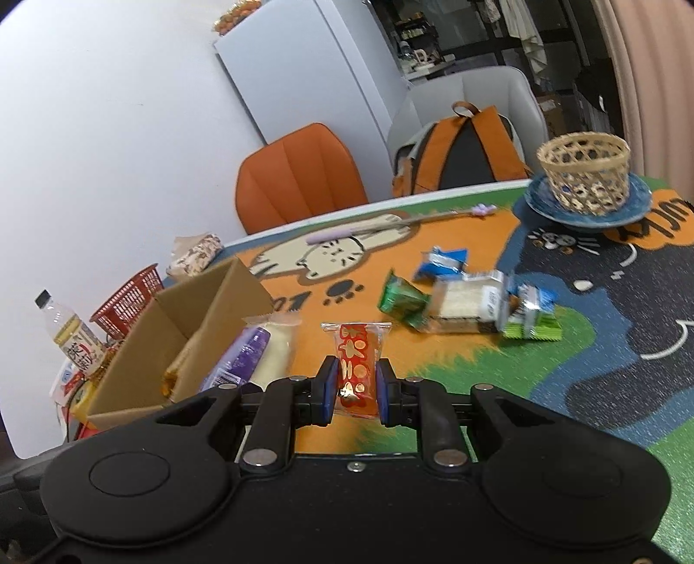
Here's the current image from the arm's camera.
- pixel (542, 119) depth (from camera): 575mm
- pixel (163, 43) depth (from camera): 801mm
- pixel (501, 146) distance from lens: 614mm
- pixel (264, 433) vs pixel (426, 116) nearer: Pixel (264, 433)
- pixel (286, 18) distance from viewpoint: 839mm
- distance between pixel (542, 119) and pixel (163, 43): 1295mm
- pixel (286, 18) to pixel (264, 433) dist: 1276mm
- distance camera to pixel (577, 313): 224mm
